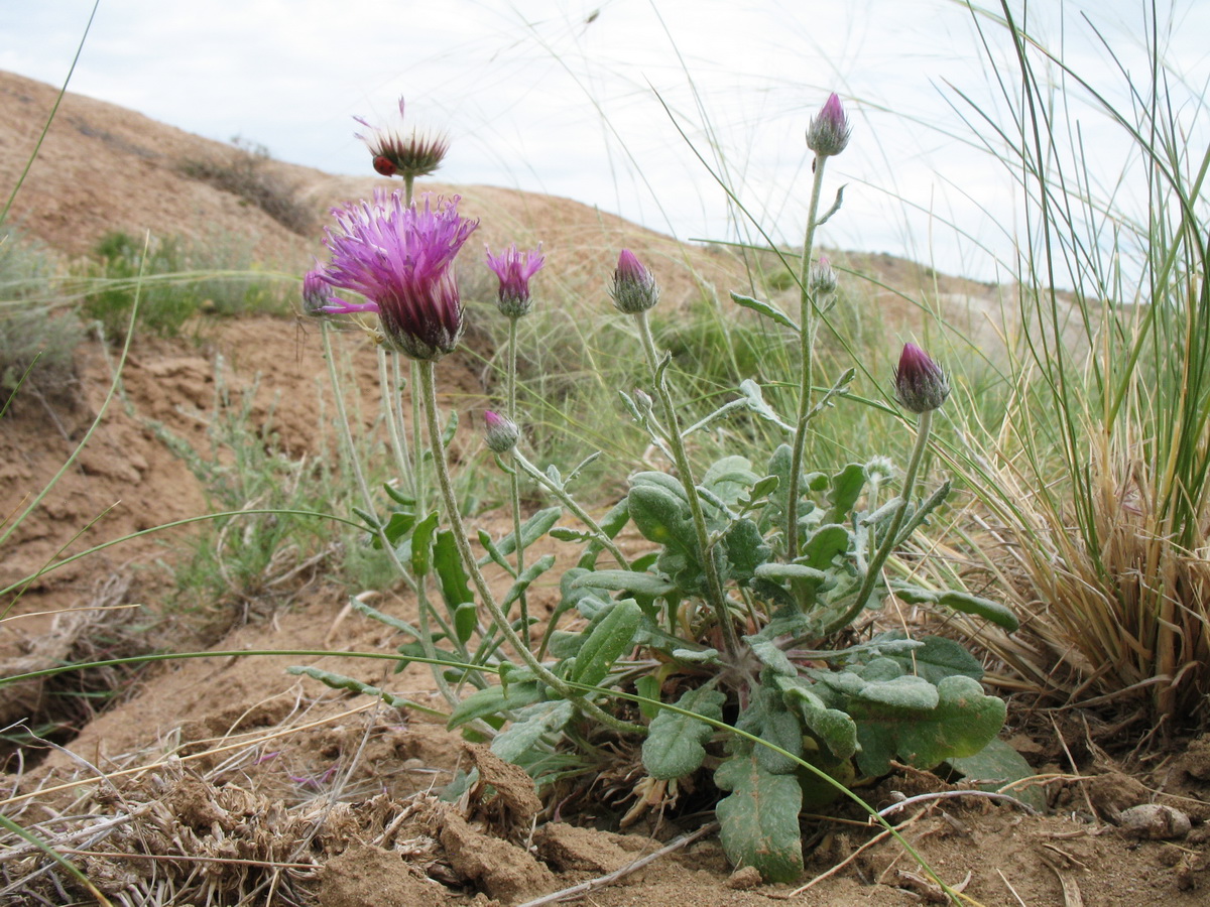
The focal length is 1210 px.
I'd like to know the width of the gray-green woolly leaf at pixel 927,727. (in centimetres) 2.1
Determine whether the purple thistle flower at pixel 401,268 is narrower than 3 centimetres. Yes or no? No.
What is the longest measurement of the small pebble at pixel 1155,822? (in centimetres) 1.8
Need to know the nearer one: the purple thistle flower at pixel 401,268 or the thistle plant. purple thistle flower
is the thistle plant thinner than 11 centimetres across
Yes or no? No.
